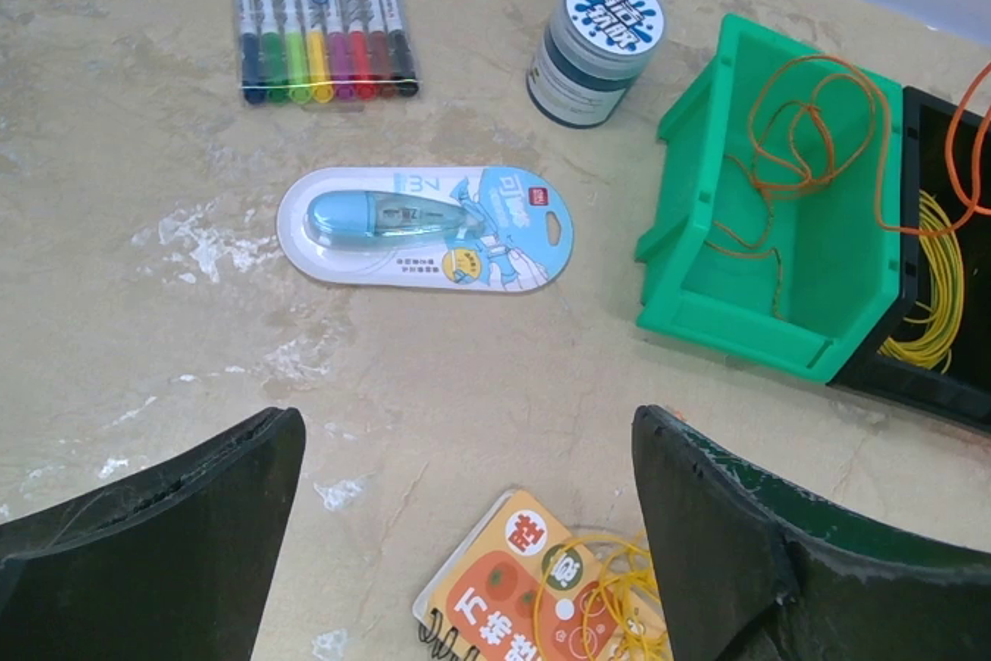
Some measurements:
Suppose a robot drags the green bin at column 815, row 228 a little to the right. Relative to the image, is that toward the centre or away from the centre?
Away from the centre.

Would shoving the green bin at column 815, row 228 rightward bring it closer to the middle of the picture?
No.

